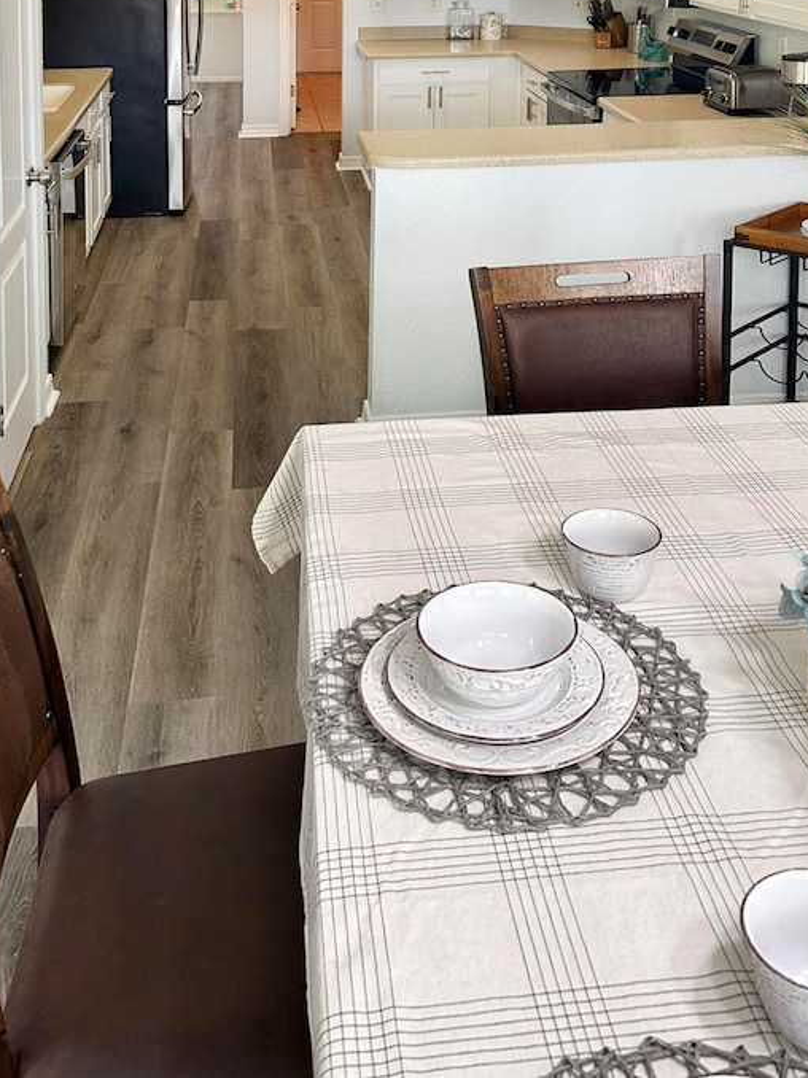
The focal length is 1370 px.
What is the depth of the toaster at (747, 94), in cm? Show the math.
Edge pixels: (703, 95), (790, 92)
Physical size ≈ 32.9 cm
Size in pixels = sqrt((790 - 703)^2 + (95 - 92)^2) = 87 px
Depth = focal length * physical size / size in pixels = 1370 * 32.9 / 87 = 518.1 cm
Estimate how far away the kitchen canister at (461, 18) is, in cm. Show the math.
Edge pixels: (461, 0), (461, 41)
Physical size ≈ 26.2 cm
Size in pixels = 41 - 0 = 41 px
Depth = focal length * physical size / size in pixels = 1370 * 26.2 / 41 = 875.5 cm
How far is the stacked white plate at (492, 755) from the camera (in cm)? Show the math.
Edge pixels: (359, 695), (639, 699)
Physical size ≈ 26.3 cm
Size in pixels = sqrt((639 - 359)^2 + (699 - 695)^2) = 280 px
Depth = focal length * physical size / size in pixels = 1370 * 26.3 / 280 = 128.7 cm
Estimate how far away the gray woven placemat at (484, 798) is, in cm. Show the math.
Edge pixels: (307, 710), (708, 710)
Physical size ≈ 36.5 cm
Size in pixels = 708 - 307 = 401 px
Depth = focal length * physical size / size in pixels = 1370 * 36.5 / 401 = 124.7 cm
